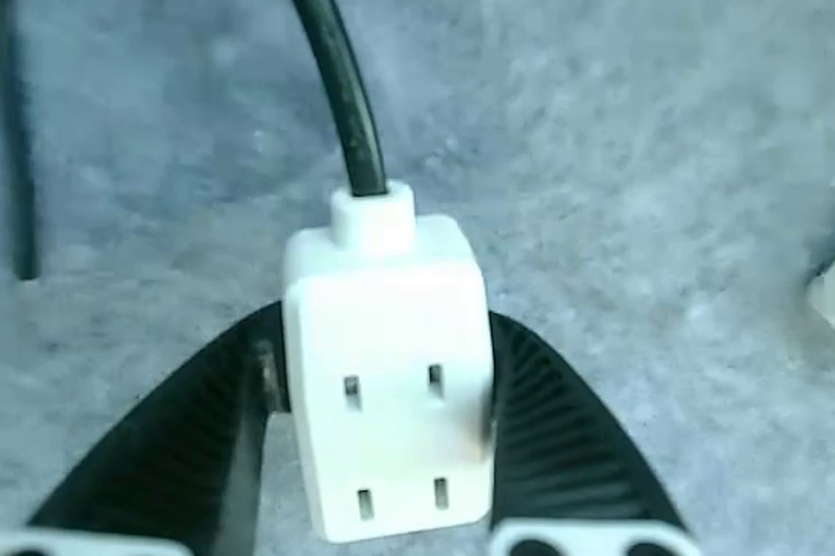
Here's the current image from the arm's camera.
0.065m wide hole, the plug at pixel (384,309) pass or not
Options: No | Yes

Yes

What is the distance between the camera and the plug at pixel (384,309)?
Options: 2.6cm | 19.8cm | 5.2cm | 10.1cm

10.1cm

